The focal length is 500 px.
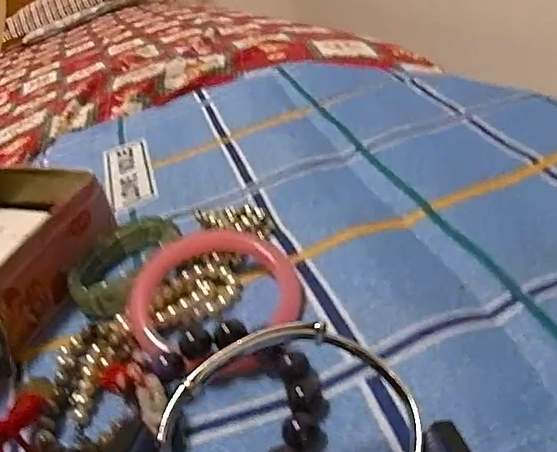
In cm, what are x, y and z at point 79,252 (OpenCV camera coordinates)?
(-11.4, 1.3, 27.0)

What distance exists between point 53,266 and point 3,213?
14.0cm

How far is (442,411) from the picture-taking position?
160mm

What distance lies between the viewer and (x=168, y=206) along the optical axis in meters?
0.32

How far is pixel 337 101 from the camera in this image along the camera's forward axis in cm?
38.2

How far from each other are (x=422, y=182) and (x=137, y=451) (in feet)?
0.74

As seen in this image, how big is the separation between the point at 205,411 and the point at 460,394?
0.324ft

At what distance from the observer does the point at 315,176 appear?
30.7 cm

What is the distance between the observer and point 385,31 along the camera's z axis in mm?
1838

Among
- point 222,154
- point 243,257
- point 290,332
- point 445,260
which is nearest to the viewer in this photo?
point 290,332

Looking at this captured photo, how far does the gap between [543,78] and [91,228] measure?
135.6 cm

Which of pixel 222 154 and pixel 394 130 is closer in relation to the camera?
pixel 394 130

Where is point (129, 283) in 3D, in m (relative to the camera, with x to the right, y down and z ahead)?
(-0.073, 0.027, 0.235)

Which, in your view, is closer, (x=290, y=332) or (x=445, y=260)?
(x=290, y=332)

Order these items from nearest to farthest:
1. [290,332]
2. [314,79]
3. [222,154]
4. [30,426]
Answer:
[290,332], [30,426], [222,154], [314,79]

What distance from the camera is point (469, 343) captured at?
0.594ft

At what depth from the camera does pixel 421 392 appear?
168 millimetres

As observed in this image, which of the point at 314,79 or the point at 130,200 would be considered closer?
the point at 130,200

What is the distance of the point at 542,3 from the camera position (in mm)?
1113

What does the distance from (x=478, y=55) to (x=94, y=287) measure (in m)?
1.51

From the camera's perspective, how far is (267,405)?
0.596ft

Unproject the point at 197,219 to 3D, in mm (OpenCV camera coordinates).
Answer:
(-44, -4, 271)

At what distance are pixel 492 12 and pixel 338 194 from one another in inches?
52.69
